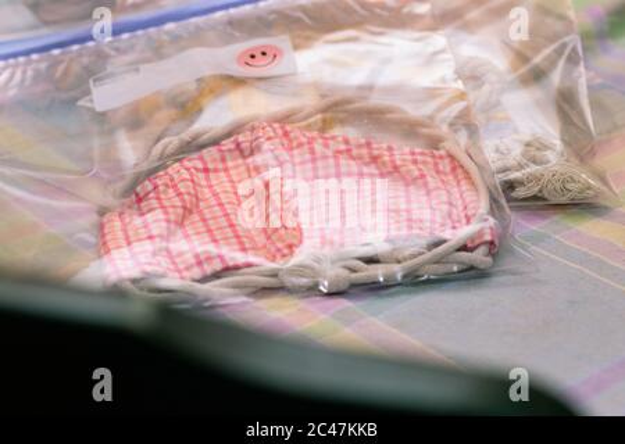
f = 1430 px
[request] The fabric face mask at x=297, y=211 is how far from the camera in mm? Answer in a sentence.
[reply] The fabric face mask at x=297, y=211 lies at roughly 680 millimetres from the camera.
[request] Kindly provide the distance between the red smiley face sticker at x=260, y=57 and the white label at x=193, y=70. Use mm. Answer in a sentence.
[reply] The real-world distance between the red smiley face sticker at x=260, y=57 and the white label at x=193, y=70 is approximately 37 millimetres.
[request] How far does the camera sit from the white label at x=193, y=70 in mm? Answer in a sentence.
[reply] From the look of it, the white label at x=193, y=70 is 760 millimetres from the camera.
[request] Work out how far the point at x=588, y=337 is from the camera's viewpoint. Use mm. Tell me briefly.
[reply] The scene depth at the point at x=588, y=337 is 630 millimetres.
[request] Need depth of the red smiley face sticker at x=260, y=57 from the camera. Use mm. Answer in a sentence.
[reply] The camera is separated from the red smiley face sticker at x=260, y=57 by 767 millimetres.
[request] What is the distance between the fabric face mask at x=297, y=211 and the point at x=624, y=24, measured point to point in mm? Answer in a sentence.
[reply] The distance from the fabric face mask at x=297, y=211 to the point at x=624, y=24 is 284 millimetres.
